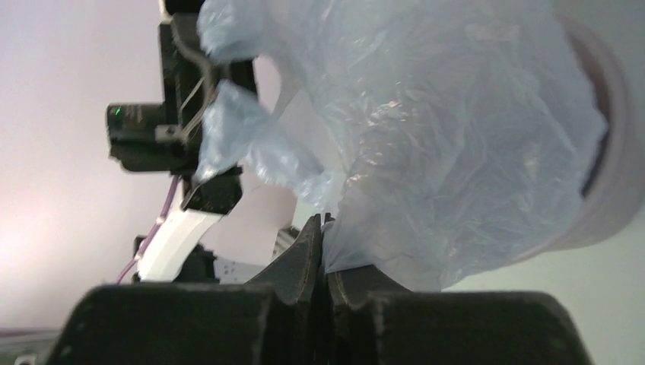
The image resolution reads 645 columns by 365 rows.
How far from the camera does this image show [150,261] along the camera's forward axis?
18.13 inches

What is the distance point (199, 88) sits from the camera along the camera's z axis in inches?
8.67

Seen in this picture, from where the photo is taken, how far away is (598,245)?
1.411ft

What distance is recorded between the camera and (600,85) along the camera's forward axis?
23.3cm

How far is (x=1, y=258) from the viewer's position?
0.683 metres

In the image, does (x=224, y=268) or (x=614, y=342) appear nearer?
(x=614, y=342)

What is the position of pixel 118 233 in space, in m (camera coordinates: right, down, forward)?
(-0.507, 0.125, 0.797)

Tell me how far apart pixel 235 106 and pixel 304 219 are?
807 millimetres

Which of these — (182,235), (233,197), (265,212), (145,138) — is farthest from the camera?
(265,212)

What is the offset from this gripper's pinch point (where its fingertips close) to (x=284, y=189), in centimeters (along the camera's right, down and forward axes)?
(-12.7, 0.6, 89.4)

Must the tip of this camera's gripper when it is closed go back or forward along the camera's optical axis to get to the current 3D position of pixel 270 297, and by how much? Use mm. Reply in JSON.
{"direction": "back", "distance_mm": 117}

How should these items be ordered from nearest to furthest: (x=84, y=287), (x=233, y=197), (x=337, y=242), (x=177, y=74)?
(x=337, y=242)
(x=177, y=74)
(x=233, y=197)
(x=84, y=287)

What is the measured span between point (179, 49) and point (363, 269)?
0.231m

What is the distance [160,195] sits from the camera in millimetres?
833

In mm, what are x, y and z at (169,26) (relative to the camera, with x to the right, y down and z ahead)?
(-121, -122, 254)

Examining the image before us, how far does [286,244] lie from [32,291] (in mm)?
613

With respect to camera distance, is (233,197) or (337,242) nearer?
(337,242)

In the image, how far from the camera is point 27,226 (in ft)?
2.275

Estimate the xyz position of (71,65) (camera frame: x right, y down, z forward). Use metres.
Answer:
(-0.528, -0.243, 0.675)

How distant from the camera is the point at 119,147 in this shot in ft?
0.990

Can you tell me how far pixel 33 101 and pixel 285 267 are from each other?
830 mm

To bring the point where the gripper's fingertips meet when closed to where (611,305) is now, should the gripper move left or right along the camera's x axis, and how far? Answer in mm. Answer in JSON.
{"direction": "right", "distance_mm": 364}

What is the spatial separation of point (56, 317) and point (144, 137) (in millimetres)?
744

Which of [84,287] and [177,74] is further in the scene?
[84,287]

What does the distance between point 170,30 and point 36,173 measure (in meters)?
0.655

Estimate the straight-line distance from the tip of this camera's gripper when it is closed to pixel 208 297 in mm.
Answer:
118

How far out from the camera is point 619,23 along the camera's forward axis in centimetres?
45.1
